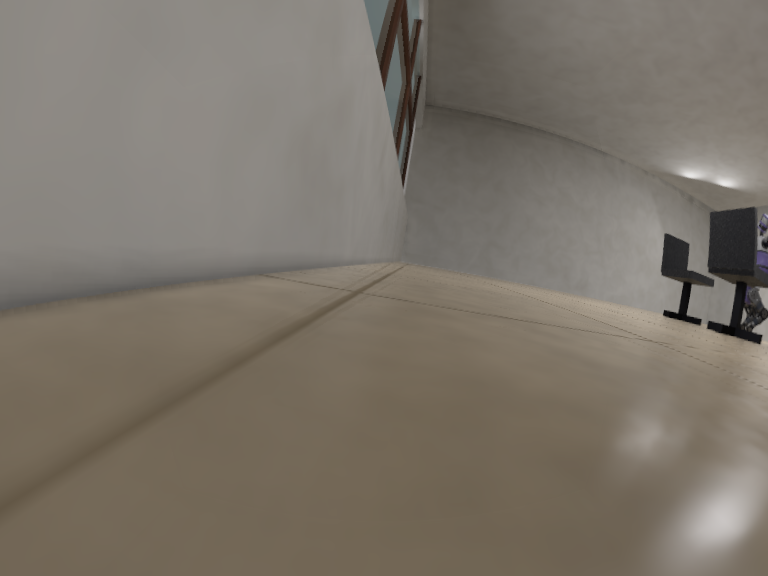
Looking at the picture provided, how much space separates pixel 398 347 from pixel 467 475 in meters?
0.14

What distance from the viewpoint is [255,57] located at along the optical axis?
30.4cm

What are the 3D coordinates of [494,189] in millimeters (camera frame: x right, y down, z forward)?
(2084, -1858, 5125)

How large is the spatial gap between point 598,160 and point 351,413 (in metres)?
7.12

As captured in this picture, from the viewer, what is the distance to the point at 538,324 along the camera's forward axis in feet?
1.42

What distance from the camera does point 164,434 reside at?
0.07m

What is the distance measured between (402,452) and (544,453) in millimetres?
59

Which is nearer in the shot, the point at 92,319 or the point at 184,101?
the point at 92,319

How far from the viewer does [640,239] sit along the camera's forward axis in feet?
15.80

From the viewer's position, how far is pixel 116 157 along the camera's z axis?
165mm

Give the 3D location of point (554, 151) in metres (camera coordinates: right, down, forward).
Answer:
(3.460, -2.770, 4.895)

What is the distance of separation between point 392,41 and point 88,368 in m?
1.76

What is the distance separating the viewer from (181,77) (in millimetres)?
202

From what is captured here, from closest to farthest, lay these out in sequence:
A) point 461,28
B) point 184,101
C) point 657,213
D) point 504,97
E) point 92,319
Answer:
point 92,319
point 184,101
point 461,28
point 504,97
point 657,213

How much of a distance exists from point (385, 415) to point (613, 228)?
693.7 centimetres

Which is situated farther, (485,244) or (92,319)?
(485,244)

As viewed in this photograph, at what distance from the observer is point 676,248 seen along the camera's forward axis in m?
2.17

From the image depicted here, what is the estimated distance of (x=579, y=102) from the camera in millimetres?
3488

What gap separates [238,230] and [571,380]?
444mm

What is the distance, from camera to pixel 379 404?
126 millimetres

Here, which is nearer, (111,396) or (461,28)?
(111,396)

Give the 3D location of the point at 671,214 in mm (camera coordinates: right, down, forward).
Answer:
(6965, -1781, 4618)

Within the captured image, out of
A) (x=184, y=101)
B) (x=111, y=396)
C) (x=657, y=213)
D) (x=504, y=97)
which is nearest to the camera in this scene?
(x=111, y=396)
